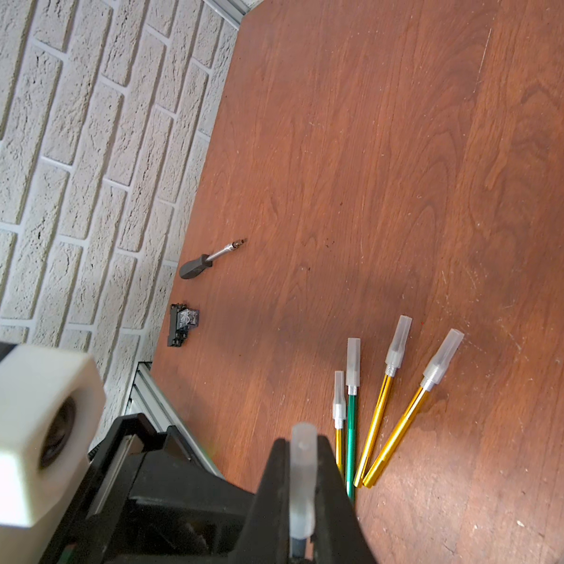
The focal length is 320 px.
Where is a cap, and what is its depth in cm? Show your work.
Pixel: (435, 369)
Endpoints: (424, 389), (459, 331)
Size in pixels = sqrt((459 - 424)^2 + (389 - 331)^2) = 68 px
Real size: about 4.8 cm
Depth = focal length * real size / size in pixels = 320 * 4.8 / 68 = 22.6 cm
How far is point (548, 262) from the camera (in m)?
0.205
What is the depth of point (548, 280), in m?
0.204
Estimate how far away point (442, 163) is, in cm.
27.1
